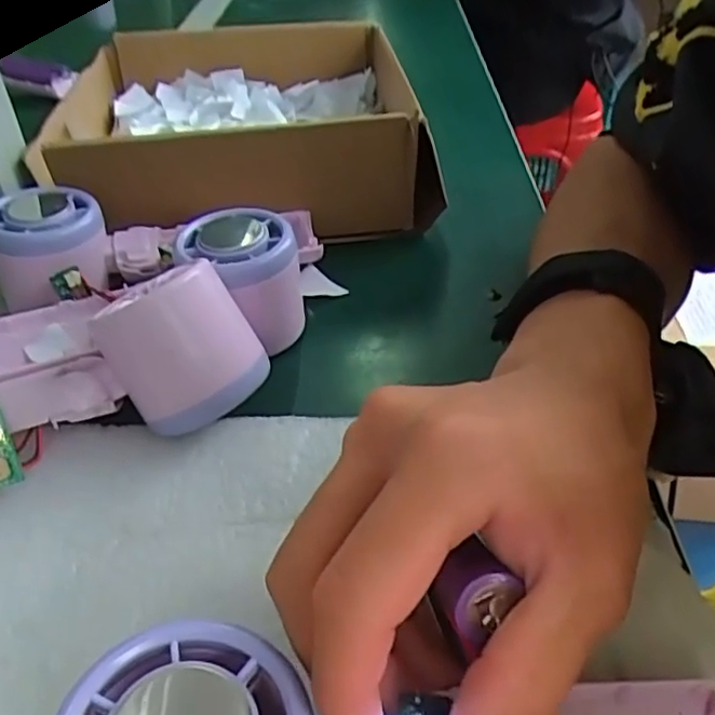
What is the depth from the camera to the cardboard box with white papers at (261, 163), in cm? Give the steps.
Edges: (23, 152), (432, 136)
True size across the view ~ 28.8 cm
Apparent size = sqrt((432 - 23)**2 + (152 - 136)**2) = 409 px
Focal length ~ 680 px
Distance = focal length * true size / apparent size = 680 * 28.8 / 409 = 47.9 cm
